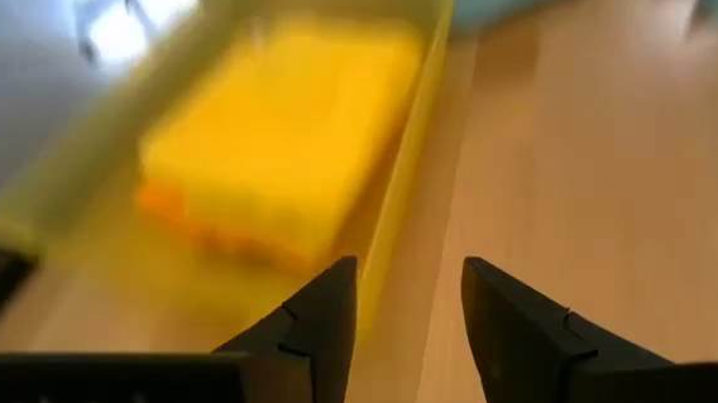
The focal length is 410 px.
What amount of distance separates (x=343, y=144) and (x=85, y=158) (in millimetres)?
173

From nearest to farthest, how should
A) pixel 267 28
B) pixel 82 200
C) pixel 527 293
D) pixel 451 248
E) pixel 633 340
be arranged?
pixel 527 293 → pixel 633 340 → pixel 451 248 → pixel 82 200 → pixel 267 28

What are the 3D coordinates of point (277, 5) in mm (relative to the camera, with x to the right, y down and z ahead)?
(-67, -161, 340)

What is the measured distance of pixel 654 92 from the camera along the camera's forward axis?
0.281m

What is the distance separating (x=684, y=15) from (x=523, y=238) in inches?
10.73

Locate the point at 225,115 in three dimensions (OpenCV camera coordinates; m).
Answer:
(-0.073, -0.047, 0.228)

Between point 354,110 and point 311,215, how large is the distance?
0.240ft

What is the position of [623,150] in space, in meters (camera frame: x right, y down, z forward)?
(0.170, -0.032, 0.254)

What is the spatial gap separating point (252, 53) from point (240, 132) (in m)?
0.075

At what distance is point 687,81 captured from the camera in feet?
0.932

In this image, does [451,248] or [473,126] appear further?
[473,126]

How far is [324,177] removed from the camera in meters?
0.205

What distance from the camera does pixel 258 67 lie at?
25.8cm

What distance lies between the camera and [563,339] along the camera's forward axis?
0.062 m

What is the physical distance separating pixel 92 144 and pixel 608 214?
1.056 feet

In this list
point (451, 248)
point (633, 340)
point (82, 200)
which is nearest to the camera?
point (633, 340)

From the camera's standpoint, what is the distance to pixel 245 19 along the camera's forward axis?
351 millimetres

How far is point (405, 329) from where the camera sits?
20.5cm

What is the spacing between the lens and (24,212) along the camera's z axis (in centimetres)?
23.7

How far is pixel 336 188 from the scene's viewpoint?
0.201m

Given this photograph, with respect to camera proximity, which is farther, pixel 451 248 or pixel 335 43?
pixel 335 43

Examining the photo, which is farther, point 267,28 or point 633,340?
point 267,28

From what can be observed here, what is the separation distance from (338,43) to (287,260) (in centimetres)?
15.2
